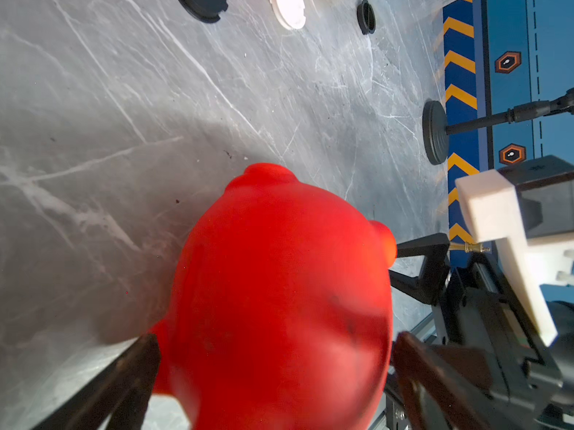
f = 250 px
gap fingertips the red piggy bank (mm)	24
